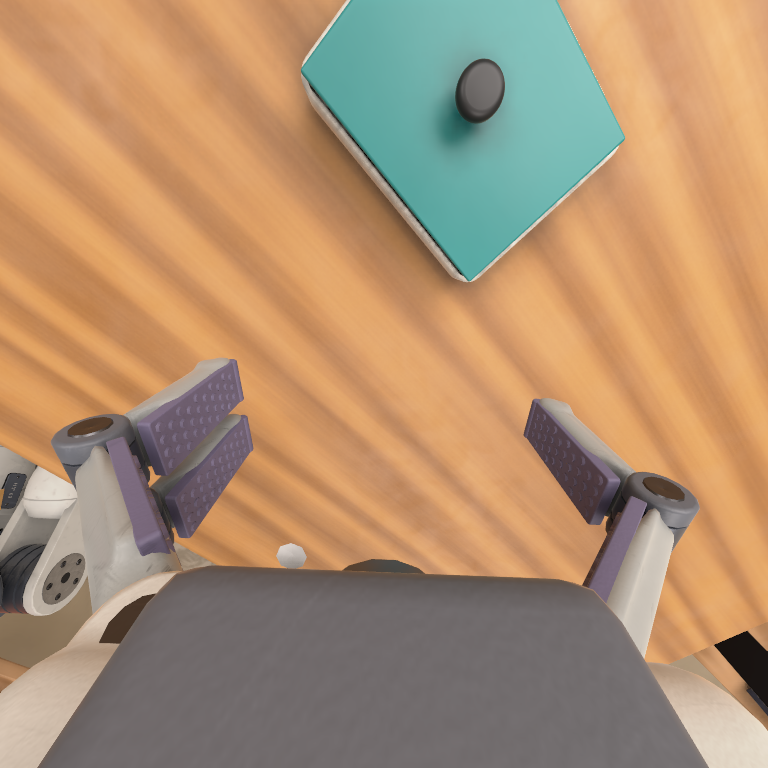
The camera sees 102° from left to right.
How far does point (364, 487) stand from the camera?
28.5cm

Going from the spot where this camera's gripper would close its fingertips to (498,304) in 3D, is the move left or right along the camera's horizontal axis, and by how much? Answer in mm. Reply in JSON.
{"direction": "right", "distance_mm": 82}

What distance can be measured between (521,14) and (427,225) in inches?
3.71

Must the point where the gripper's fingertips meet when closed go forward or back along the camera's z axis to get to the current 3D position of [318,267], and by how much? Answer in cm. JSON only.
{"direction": "forward", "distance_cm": 7.6}

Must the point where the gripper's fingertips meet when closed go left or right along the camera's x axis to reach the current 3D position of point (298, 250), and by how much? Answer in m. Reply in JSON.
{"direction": "left", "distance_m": 0.058}

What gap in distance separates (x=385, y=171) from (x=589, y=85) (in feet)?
0.350

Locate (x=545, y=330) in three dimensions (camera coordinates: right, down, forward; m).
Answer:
(0.121, -0.040, 0.231)

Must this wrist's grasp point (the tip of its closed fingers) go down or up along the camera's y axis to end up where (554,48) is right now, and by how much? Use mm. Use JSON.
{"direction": "up", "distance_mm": 171}

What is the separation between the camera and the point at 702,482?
11.60 inches

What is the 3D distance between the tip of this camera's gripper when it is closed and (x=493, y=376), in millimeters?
142

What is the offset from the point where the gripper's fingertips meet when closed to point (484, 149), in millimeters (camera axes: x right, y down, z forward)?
(51, -134, 28)

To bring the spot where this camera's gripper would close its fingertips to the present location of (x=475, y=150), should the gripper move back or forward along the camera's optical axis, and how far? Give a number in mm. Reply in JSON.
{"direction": "forward", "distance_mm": 28}

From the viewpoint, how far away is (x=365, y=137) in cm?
15.7

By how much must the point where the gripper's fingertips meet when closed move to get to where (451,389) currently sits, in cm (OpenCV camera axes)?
(5.3, -0.7, 11.5)

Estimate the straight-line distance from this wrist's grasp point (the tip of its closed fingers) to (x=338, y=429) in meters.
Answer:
0.136

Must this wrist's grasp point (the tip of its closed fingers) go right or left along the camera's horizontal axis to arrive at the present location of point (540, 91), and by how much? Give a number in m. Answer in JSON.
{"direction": "right", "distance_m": 0.076}

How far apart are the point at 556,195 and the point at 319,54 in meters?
0.138

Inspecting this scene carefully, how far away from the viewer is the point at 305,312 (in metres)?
0.220

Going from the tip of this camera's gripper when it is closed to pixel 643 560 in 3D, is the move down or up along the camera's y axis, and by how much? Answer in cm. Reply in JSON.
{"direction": "down", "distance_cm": 2.5}

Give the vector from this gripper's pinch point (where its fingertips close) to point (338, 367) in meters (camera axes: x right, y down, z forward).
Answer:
(-0.036, -0.025, 0.105)
